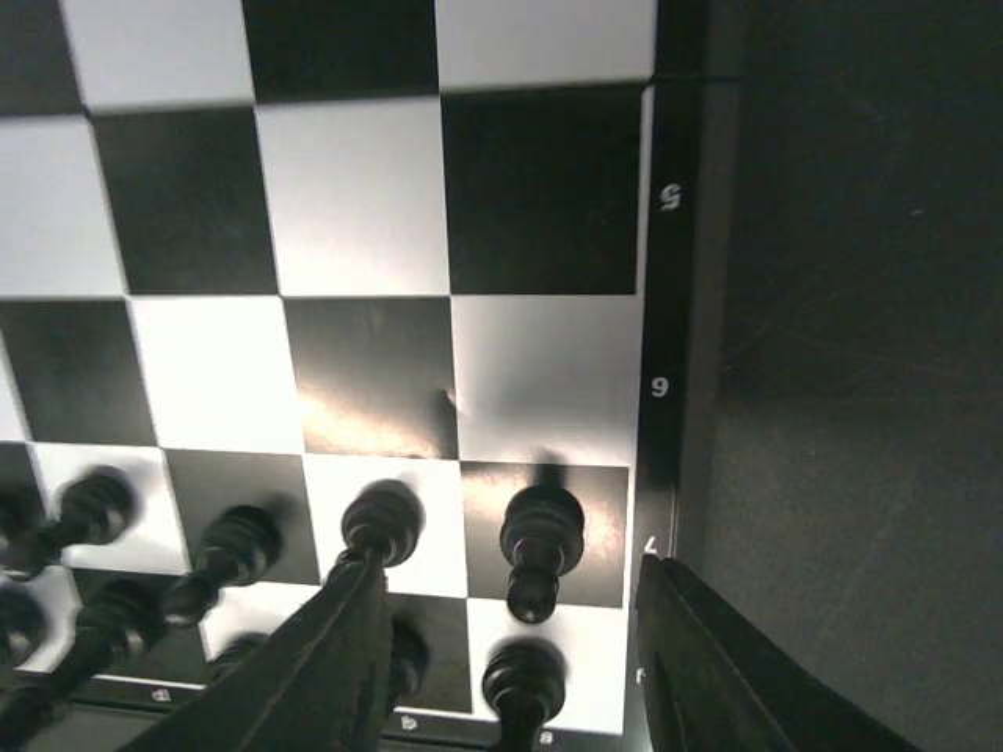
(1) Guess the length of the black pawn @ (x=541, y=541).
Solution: Approximately 2.9 cm.
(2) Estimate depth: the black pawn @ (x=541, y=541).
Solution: About 11.0 cm.
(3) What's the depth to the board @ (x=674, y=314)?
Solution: I'd estimate 10.2 cm.
